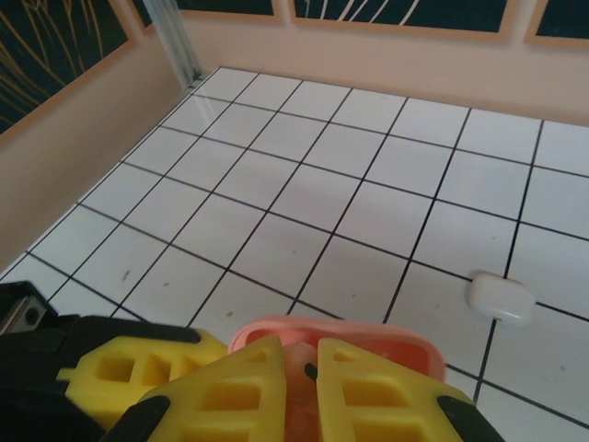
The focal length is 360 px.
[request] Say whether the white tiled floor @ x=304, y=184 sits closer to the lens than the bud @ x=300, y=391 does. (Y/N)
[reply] N
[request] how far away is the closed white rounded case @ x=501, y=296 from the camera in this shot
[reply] 36.6 centimeters
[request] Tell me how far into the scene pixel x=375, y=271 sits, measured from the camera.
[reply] 42.4 centimeters
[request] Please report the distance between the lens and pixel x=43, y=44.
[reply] 54.7 centimeters
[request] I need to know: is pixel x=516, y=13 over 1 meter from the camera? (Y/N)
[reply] N
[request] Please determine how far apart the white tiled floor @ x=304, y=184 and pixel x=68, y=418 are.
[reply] 44.2 centimeters
